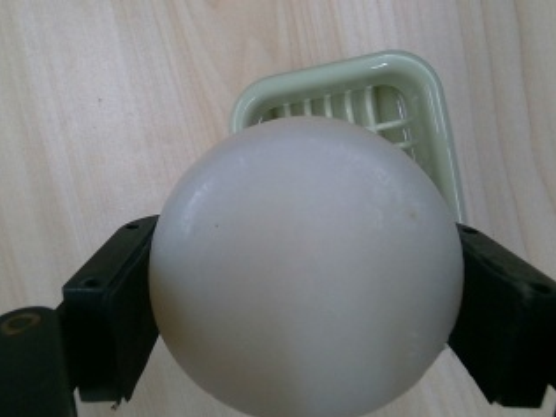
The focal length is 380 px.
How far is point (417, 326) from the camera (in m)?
0.07
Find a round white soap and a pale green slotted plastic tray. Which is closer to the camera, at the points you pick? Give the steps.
Round white soap: at (307, 268), depth ≈ 6.9 cm
Pale green slotted plastic tray: at (377, 90), depth ≈ 16.2 cm
Depths: 6.9 < 16.2
Answer: round white soap
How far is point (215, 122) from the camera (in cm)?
18.5
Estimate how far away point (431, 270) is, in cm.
7.0
